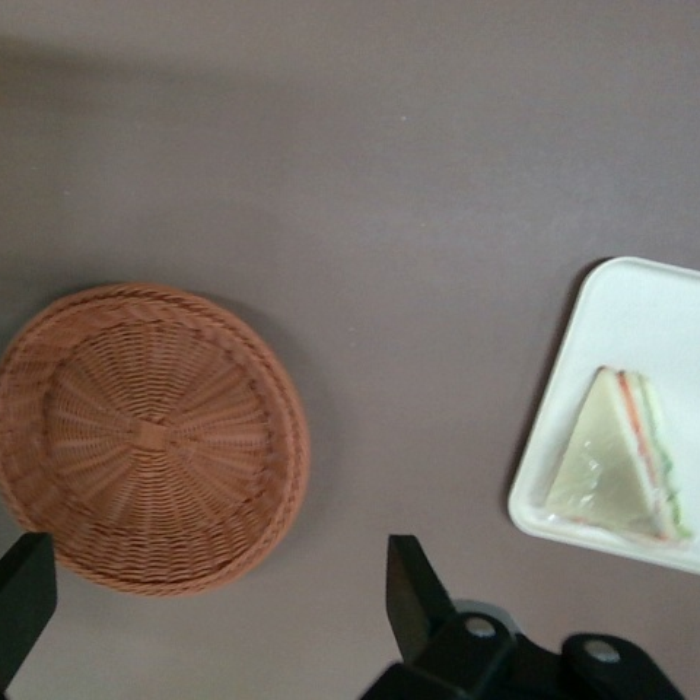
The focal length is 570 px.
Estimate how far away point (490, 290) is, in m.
0.499
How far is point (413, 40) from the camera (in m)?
0.461
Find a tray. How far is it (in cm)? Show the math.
Location: (648, 317)
Edge pixels: (616, 553), (682, 269)
Apparent span = sqrt((682 - 616)^2 + (553 - 269)^2) = 292 px
True span ≈ 27.1 cm
Depth = focal length * true span / apparent span = 570 * 27.1 / 292 = 52.9 cm
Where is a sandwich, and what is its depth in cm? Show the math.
Location: (611, 484)
Edge pixels: (614, 531), (653, 390)
Apparent span = sqrt((653 - 614)^2 + (531 - 390)^2) = 146 px
True span ≈ 13.6 cm
Depth = focal length * true span / apparent span = 570 * 13.6 / 146 = 53.1 cm
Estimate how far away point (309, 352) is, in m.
0.523
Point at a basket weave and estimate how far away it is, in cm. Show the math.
Location: (149, 436)
Edge pixels: (27, 325), (269, 551)
Apparent span = sqrt((269 - 27)^2 + (551 - 325)^2) = 331 px
True span ≈ 28.9 cm
Depth = focal length * true span / apparent span = 570 * 28.9 / 331 = 49.8 cm
